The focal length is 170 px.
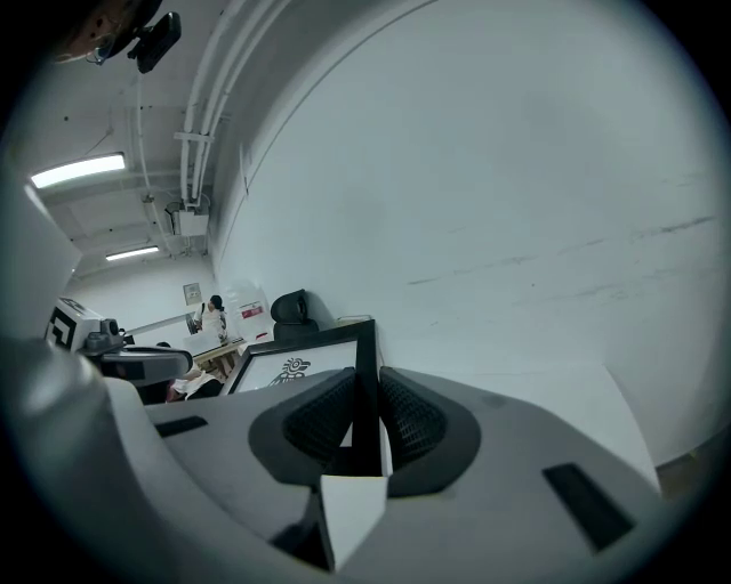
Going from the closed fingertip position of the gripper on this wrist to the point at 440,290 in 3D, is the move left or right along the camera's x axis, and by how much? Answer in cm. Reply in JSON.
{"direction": "right", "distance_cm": 21.3}

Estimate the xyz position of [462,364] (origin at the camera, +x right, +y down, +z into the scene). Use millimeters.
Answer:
(286, 230, 457)

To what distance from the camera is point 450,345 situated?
18.55 inches

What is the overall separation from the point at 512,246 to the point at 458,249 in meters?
0.132

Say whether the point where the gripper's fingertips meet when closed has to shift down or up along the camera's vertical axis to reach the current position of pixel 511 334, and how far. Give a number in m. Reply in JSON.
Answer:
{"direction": "down", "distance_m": 0.067}

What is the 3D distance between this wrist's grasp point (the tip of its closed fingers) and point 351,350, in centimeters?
2.6

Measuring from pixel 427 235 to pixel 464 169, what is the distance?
20.1cm

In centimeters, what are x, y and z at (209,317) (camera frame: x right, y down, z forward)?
(-266.8, 49.9, 230.1)

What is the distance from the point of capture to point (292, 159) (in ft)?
2.487

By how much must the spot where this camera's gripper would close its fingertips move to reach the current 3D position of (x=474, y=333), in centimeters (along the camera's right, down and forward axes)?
(30.3, 7.2, 31.6)

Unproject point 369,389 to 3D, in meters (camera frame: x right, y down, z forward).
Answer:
(0.002, 0.068, 0.106)

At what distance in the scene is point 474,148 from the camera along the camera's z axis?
0.320 m

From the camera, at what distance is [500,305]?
36.8 centimetres

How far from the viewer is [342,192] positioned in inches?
24.00

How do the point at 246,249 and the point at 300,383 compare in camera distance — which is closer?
the point at 300,383

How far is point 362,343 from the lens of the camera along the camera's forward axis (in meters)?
0.132

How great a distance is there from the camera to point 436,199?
0.415 meters

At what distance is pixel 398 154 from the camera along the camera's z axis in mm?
446

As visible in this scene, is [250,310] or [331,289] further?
[250,310]

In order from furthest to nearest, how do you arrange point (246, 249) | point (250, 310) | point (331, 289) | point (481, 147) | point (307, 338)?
point (246, 249) → point (250, 310) → point (331, 289) → point (481, 147) → point (307, 338)

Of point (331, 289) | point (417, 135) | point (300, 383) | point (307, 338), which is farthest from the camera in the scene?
point (331, 289)

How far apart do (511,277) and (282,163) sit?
3.953 feet

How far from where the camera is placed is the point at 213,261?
11.685ft

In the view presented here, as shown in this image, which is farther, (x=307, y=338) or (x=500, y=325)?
(x=500, y=325)

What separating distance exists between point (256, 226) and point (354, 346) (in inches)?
58.38

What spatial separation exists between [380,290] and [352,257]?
171mm

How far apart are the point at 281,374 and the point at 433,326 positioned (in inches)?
18.11
